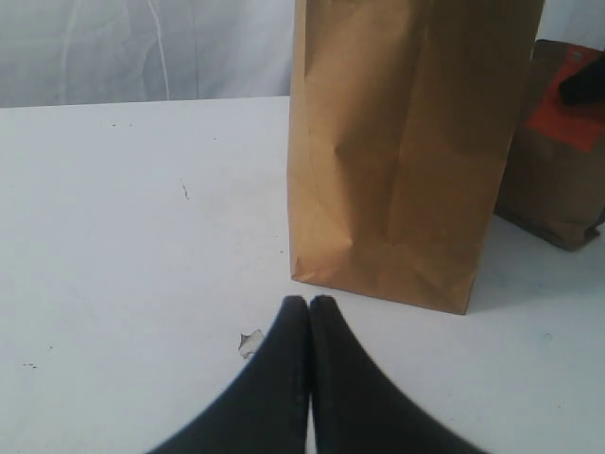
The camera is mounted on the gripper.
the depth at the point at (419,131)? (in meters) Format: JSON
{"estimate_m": 0.280}
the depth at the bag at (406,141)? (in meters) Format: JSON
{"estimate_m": 0.283}
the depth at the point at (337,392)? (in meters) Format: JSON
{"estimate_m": 0.075}
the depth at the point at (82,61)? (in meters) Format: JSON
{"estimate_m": 0.690}
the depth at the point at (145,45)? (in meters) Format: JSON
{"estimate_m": 0.706}
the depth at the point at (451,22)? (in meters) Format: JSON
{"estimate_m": 0.242}
